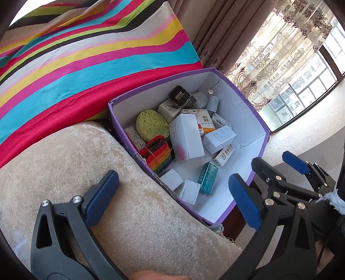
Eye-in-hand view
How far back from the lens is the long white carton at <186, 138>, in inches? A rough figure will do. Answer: approx. 9 in
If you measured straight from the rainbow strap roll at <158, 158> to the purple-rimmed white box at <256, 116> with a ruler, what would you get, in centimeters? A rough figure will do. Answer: approx. 28 cm
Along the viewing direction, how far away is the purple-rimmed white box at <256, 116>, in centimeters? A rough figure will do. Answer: approx. 31 cm
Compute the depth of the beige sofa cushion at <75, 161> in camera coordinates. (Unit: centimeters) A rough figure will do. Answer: approx. 9 cm
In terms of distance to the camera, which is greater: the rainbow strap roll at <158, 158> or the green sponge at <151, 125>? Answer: the green sponge
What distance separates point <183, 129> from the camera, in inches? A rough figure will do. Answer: approx. 10 in
